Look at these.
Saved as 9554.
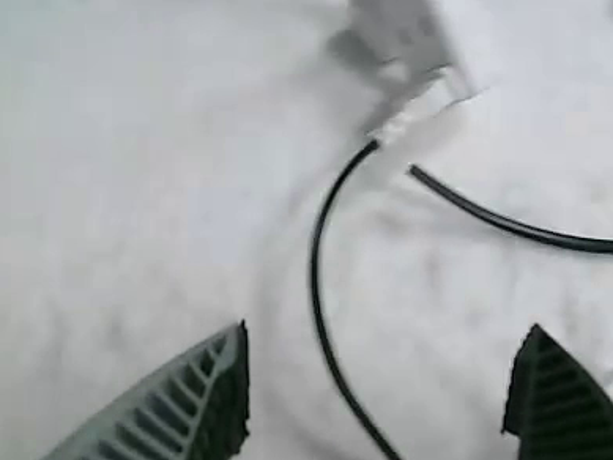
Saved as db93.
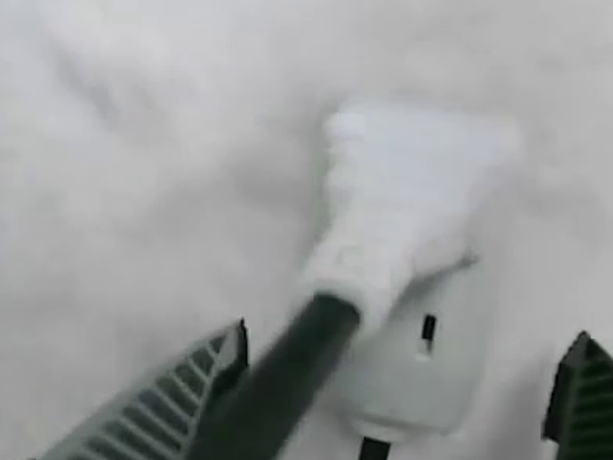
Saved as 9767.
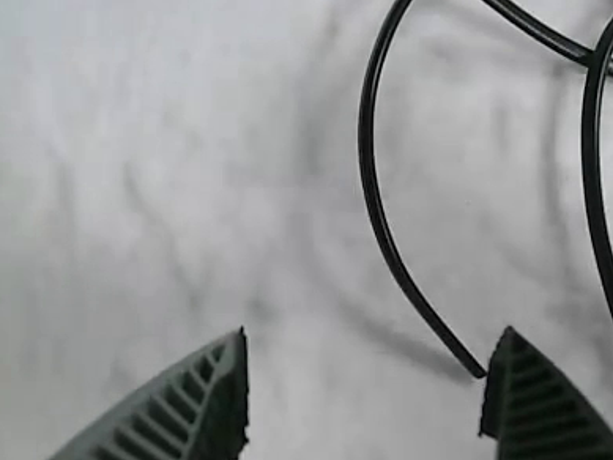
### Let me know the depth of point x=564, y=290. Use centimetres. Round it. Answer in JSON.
{"value_cm": 20}

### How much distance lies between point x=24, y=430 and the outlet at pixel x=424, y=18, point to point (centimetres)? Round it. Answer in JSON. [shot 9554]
{"value_cm": 20}

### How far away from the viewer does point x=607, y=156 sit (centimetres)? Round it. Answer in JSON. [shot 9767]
{"value_cm": 20}

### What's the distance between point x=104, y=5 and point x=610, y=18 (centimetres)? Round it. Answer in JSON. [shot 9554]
{"value_cm": 23}

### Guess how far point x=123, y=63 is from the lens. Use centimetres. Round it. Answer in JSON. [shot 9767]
{"value_cm": 22}

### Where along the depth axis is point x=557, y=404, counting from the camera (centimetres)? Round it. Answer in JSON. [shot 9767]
{"value_cm": 11}

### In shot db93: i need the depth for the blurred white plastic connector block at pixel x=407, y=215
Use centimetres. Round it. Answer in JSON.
{"value_cm": 10}

